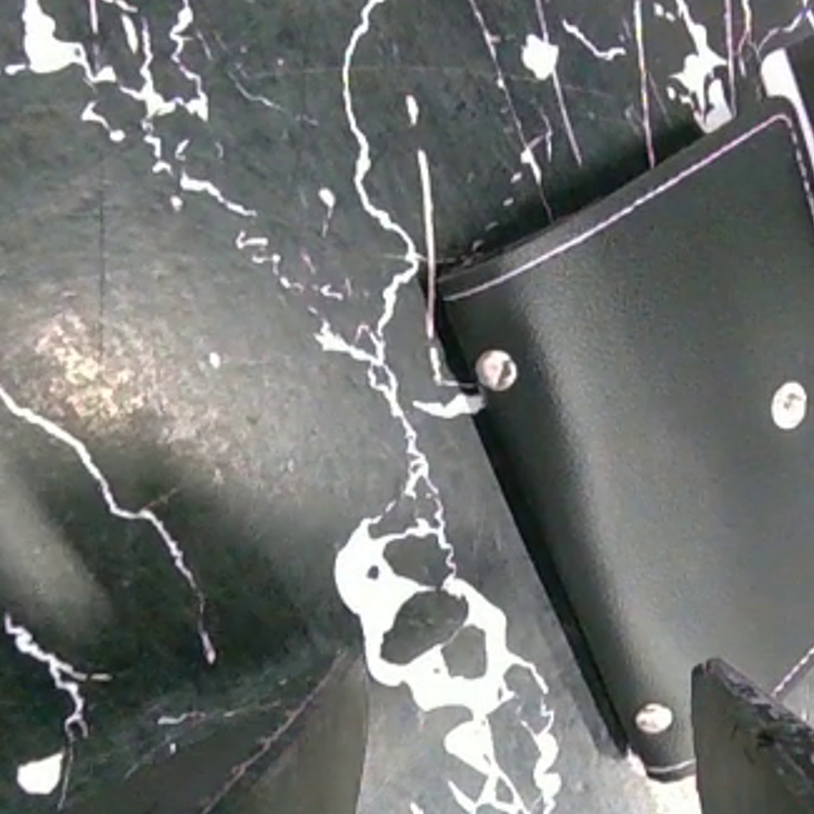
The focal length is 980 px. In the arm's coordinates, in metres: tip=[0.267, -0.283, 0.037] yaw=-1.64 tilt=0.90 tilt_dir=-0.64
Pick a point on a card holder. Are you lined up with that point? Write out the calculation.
Card holder: at (680, 429)
Going straight down, the gripper lands at: (443, 645)
Gap right in the image ≈ 0.039 m
Gap up in the image ≈ 0.038 m
Image right, in the arm's axes = (cos(yaw), sin(yaw)) = (cos(-1.64), sin(-1.64)) = (-0.069, -0.998)
Image up, in the arm's axes = (-sin(yaw), cos(yaw)) = (0.998, -0.069)
Move = gap right × image right + gap up × image up = 0.039 × (-0.069, -0.998) + 0.038 × (0.998, -0.069) = (0.035, -0.042) m
New position = tip + move = (0.267, -0.283) + (0.035, -0.042) = (0.302, -0.325) m
Distance to move = √(0.035² + (-0.042)²) = 0.055 m
Lined up (within 0.02 m)? 0.055 ≥ 0.02, so no
